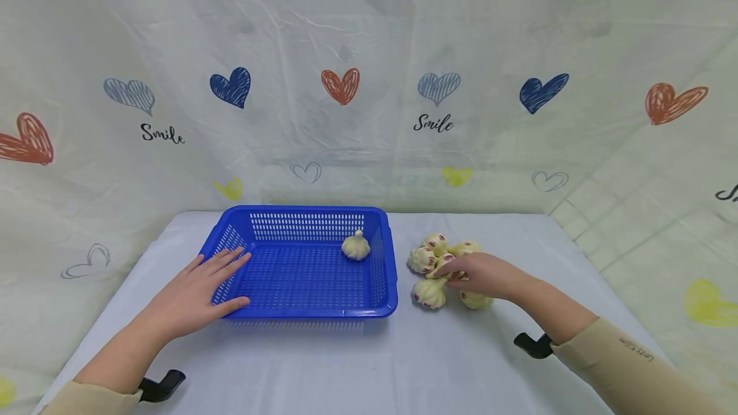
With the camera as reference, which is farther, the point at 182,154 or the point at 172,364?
the point at 182,154

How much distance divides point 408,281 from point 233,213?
40.4 centimetres

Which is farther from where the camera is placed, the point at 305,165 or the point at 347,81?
the point at 305,165

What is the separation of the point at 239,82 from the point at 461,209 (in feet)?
2.149

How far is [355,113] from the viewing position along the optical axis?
590 mm

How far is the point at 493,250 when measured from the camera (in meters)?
0.629

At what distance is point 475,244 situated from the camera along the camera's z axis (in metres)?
0.584

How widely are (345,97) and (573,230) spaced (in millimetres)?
651

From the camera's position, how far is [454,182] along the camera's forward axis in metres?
0.715

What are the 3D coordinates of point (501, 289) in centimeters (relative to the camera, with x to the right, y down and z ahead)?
(20.7, 13.3, 39.8)

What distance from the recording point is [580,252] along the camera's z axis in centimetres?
63.8

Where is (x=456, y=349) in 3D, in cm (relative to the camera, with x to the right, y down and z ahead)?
(16.7, 27.2, 46.9)

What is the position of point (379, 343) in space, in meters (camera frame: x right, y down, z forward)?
(0.034, 0.264, 0.474)

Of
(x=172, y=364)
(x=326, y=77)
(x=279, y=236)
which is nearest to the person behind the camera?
(x=172, y=364)

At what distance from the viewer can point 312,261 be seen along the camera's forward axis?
1.975ft

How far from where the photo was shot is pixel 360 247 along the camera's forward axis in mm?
576

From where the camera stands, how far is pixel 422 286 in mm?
510

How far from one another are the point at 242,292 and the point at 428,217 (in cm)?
47.9

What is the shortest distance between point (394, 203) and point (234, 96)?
491 mm

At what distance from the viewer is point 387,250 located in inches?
19.85

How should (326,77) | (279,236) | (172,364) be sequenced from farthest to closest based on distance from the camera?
(279,236), (326,77), (172,364)

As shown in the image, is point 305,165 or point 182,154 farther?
point 305,165

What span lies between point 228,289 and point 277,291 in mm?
94
